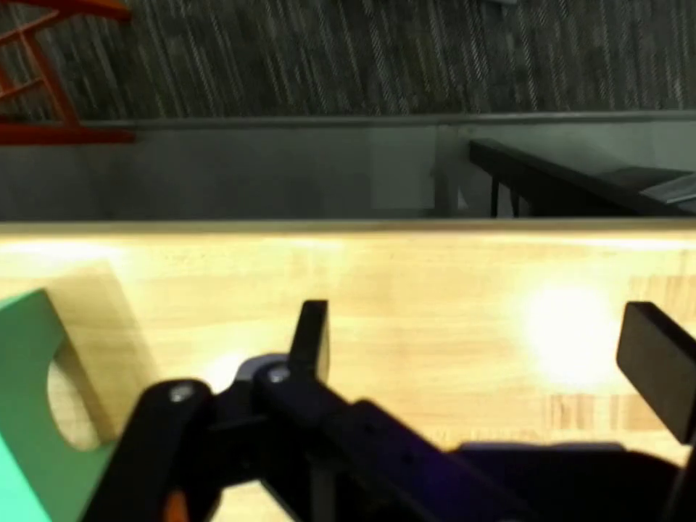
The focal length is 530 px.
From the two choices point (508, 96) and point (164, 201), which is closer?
point (508, 96)

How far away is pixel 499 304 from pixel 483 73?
1.040 m

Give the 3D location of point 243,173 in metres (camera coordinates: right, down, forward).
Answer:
(-0.255, -0.214, 1.318)

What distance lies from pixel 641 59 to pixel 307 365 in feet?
4.464

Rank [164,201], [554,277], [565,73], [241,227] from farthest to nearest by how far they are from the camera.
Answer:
[164,201] → [565,73] → [241,227] → [554,277]

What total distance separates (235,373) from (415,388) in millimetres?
114

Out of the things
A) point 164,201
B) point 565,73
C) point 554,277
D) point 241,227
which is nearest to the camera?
point 554,277

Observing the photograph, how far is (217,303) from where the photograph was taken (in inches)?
12.93

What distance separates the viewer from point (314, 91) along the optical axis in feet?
4.118

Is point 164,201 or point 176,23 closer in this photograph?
point 176,23

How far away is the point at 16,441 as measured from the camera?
0.284 meters

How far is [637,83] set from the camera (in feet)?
3.961

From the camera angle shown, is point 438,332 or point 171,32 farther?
point 171,32

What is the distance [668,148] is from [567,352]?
45.96 inches

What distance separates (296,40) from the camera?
1.220 m

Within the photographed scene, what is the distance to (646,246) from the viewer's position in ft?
0.978

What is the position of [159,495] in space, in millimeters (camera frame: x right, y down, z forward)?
(-28, 35, 82)

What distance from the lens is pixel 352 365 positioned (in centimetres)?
33.4

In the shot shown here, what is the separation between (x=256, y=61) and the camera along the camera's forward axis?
4.065 feet

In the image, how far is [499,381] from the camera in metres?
0.329

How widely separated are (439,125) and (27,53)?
0.917m

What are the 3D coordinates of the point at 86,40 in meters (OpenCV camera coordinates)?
(-0.589, -0.498, 1.238)

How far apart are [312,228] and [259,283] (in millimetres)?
46
